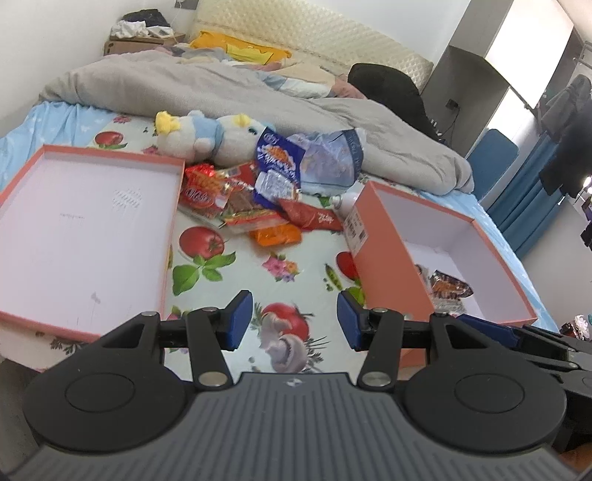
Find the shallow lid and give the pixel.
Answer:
(22, 318)

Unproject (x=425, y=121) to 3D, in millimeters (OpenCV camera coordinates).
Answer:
(655, -555, 1212)

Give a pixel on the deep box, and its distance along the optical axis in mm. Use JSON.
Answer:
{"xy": [392, 266], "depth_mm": 380}

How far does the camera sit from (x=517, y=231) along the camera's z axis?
1919 mm

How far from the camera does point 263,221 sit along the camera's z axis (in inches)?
17.04

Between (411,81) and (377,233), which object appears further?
(411,81)

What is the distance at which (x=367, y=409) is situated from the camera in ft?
0.159

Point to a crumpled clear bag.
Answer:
[329,163]

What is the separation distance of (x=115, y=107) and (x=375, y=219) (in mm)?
680

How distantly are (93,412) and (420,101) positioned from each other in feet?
4.907

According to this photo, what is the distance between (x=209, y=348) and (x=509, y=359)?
3.44 inches

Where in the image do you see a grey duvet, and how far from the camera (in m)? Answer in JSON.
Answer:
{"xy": [185, 85], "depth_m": 0.627}

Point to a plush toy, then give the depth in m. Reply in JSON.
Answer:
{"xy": [207, 135], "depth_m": 0.478}

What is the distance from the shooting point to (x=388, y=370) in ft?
0.205

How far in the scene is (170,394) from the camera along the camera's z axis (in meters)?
0.050

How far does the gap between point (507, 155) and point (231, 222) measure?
1.992m

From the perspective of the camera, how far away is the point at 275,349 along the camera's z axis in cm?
31.3

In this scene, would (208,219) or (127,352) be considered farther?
(208,219)

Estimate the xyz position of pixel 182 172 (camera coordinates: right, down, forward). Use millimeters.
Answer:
(-192, -100, 438)

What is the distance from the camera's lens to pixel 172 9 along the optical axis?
1404 mm

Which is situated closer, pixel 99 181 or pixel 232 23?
pixel 99 181

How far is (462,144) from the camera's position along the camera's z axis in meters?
1.886
